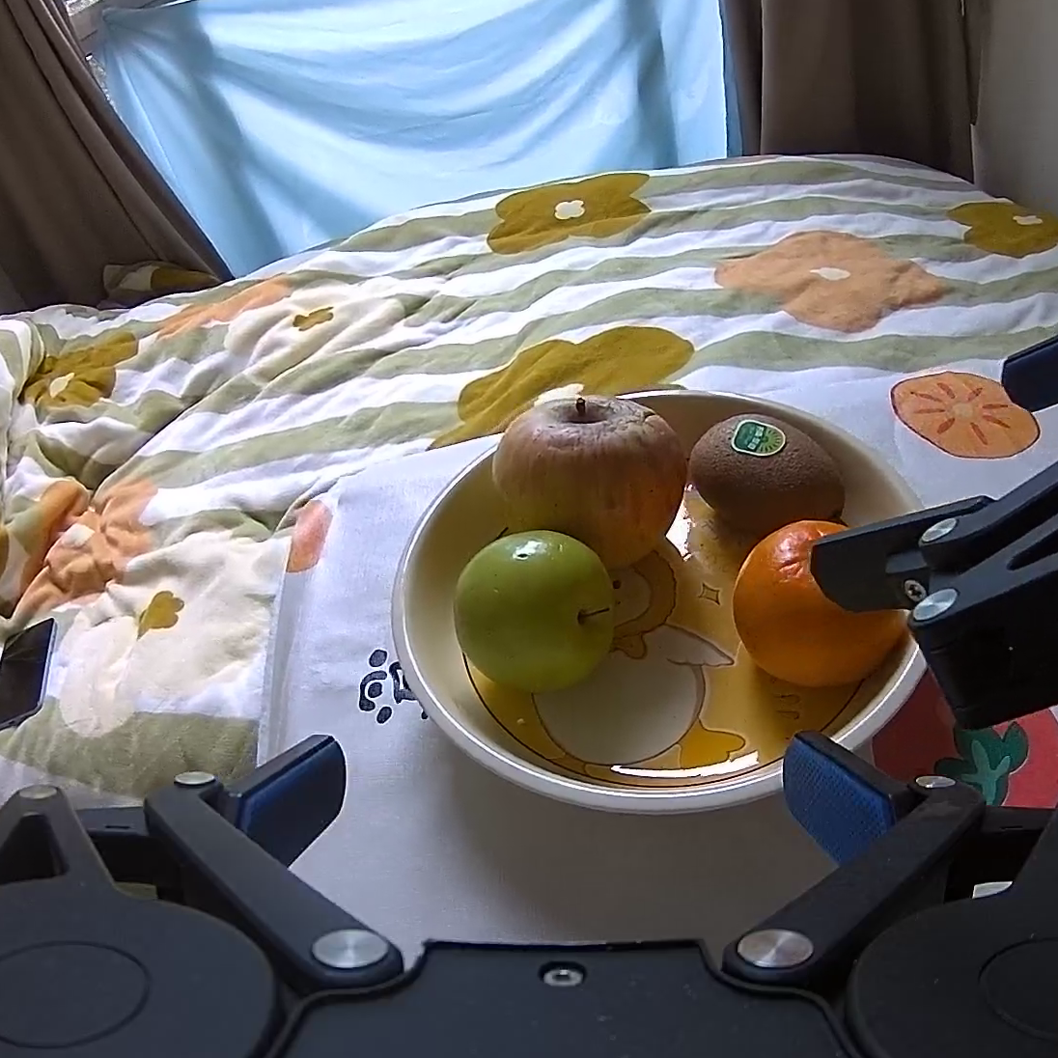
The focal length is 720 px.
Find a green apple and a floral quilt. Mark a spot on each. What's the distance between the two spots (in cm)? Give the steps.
Green apple: pixel (535, 595), depth: about 22.9 cm
Floral quilt: pixel (132, 478), depth: about 80.4 cm
Offset in the image plane: about 56.1 cm
Depth offset = 80.4 - 22.9 = 57.5 cm
Straight-line distance = sqrt(offset in the image plane^2 + depth offset^2) = sqrt(56.1^2 + 57.5^2) = 80.3 cm
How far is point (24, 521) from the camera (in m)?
0.694
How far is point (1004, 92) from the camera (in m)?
0.978
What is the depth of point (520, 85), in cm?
125.4
